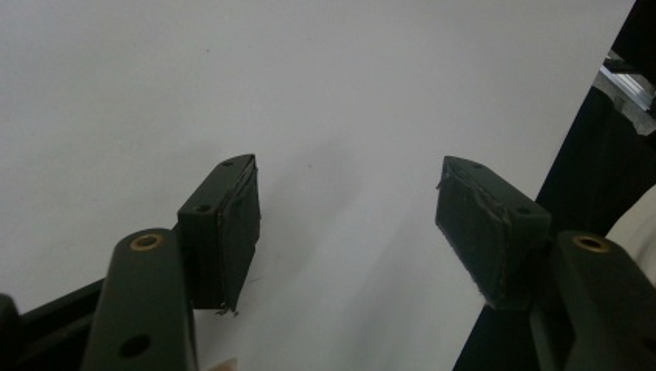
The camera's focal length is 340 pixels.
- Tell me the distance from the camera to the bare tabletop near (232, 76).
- 5.7 in.
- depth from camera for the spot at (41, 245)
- 4.2 in.
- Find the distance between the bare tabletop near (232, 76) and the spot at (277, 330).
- 4.1 in.
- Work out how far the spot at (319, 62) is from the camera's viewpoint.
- 6.3 in.
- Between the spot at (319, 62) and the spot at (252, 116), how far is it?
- 1.8 in.
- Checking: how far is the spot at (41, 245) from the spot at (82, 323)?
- 2.5 in.
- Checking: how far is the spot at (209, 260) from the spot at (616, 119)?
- 16.6 in.
